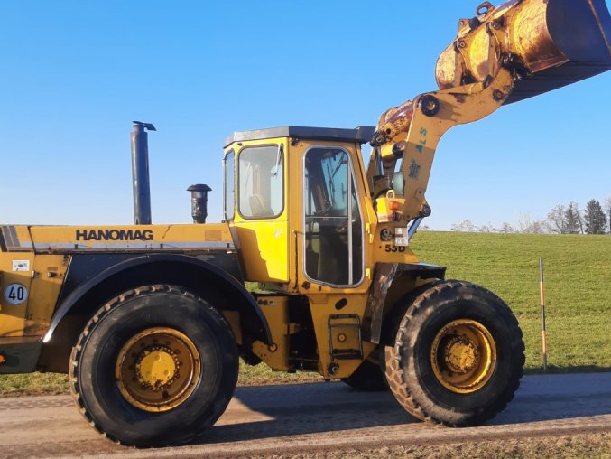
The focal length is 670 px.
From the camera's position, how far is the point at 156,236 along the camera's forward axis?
6580mm

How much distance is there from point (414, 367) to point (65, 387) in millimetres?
4645

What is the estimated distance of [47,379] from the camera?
9184 millimetres

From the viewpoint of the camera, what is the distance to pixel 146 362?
6015 mm

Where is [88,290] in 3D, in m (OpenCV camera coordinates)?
(-1.91, 0.54, 5.96)

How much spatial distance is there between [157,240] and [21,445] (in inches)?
85.2

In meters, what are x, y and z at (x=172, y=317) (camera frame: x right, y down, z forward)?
(-1.18, 0.78, 5.98)

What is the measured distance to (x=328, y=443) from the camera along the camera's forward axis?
6024 mm

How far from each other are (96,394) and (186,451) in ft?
2.97

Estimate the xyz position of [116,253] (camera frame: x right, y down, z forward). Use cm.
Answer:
(-180, 23, 641)

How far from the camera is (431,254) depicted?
110ft

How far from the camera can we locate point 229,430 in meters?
6.50

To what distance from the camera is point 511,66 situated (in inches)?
300

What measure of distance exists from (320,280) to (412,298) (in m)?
0.99

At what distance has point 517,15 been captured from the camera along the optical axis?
290 inches

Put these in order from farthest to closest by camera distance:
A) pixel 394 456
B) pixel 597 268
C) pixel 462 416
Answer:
pixel 597 268 → pixel 462 416 → pixel 394 456

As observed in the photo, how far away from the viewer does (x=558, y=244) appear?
40.9m

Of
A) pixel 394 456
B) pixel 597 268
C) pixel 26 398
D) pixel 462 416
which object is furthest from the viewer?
pixel 597 268

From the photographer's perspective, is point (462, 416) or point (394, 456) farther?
point (462, 416)

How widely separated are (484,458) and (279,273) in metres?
2.63

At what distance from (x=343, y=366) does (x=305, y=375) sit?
9.22ft

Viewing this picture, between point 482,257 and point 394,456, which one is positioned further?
point 482,257
